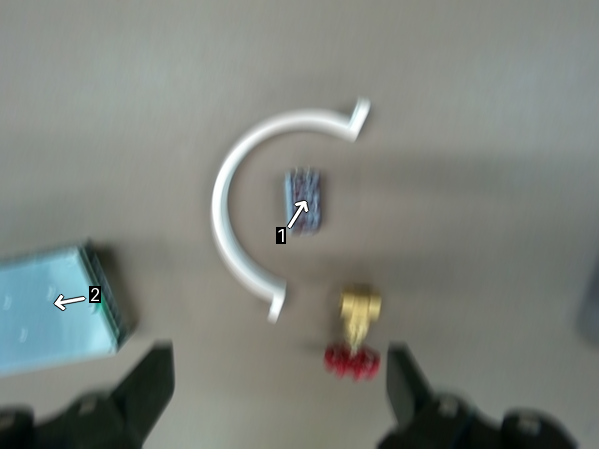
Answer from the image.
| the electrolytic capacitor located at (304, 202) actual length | 4.9 centimeters. |
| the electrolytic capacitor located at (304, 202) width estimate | 2.8 centimeters. |
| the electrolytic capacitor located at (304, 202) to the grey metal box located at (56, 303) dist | 23.3 centimeters. |
